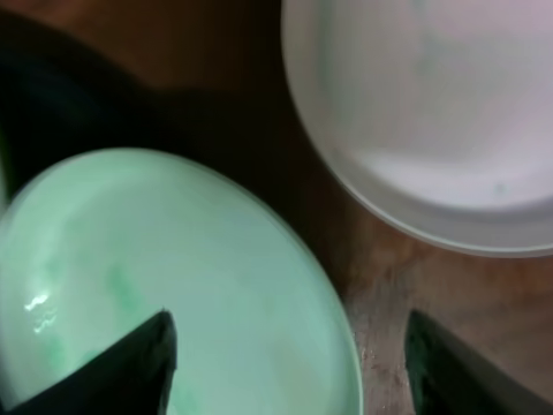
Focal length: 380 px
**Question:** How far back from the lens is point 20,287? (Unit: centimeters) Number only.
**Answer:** 19.6

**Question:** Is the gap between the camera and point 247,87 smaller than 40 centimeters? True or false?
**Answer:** true

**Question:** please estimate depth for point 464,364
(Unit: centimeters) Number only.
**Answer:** 6.8

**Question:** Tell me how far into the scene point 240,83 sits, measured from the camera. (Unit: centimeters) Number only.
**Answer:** 17.0

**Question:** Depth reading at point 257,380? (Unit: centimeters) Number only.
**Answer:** 19.2

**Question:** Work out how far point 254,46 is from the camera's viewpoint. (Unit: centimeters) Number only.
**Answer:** 16.6

